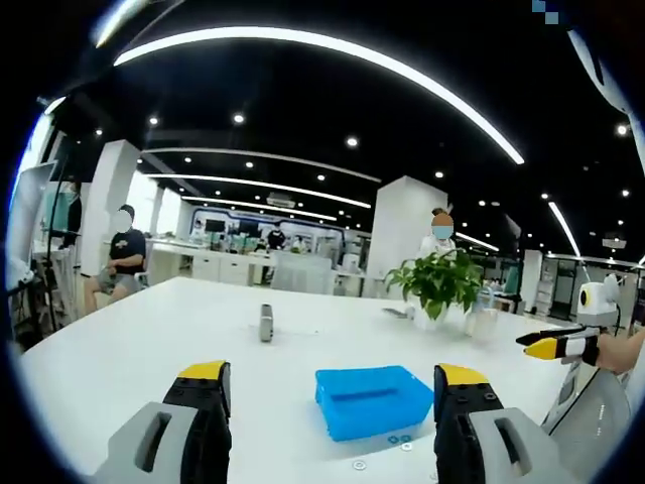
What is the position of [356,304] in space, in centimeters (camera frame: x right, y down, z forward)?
(11.8, 21.9, 109.0)

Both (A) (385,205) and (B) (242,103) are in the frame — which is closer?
(B) (242,103)

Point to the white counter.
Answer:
[121, 373]

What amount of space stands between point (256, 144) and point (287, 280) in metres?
2.746

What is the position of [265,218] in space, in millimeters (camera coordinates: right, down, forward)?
(-1746, -1122, 5180)

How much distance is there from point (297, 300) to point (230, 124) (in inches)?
120.86

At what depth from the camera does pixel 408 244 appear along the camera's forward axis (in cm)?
303.7

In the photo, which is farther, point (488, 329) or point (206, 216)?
point (206, 216)

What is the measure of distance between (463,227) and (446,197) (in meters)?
1.991

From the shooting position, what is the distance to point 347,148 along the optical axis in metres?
3.032

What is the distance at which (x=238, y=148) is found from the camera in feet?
10.509

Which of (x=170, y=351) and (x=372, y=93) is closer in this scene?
(x=170, y=351)

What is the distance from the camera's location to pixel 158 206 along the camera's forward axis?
4132mm

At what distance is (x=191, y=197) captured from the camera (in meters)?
4.924

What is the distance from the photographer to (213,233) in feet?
15.641

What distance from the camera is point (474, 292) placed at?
68.2cm

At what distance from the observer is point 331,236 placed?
538.8 centimetres

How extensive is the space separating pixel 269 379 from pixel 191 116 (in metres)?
3.590
